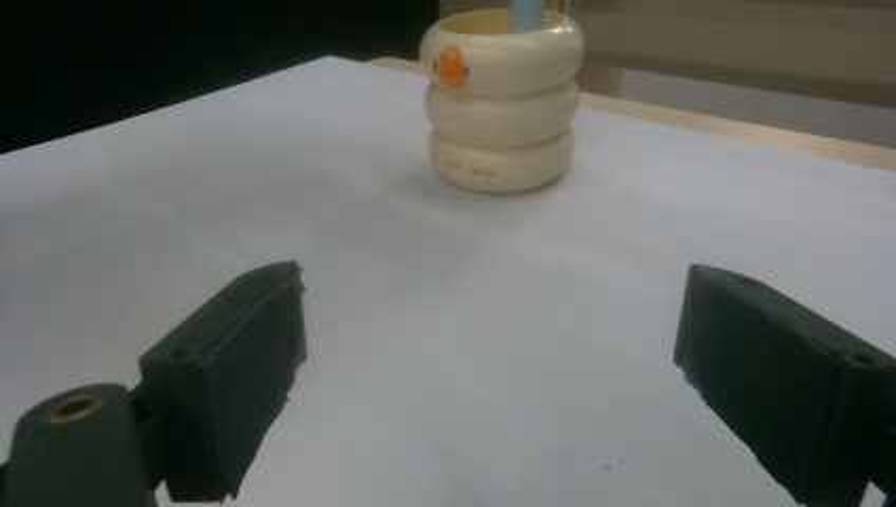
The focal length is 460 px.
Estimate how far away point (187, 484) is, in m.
0.065
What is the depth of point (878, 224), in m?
0.263
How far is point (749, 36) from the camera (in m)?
1.332
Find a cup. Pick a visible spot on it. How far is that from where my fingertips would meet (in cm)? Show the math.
Where the fingertips would meet: at (483, 280), depth ≈ 11.2 cm
Cup: at (501, 91), depth ≈ 26.3 cm
Ahead = object depth - fingertip depth = 26.3 - 11.2 = 15.1 cm
Right of the fingertips ≈ 2.3 cm
Down from the fingertips ≈ -9.9 cm
Total distance = √(ahead² + right² + down²) = √(15.1² + 2.3² + (-9.9)²) = 18.2 cm
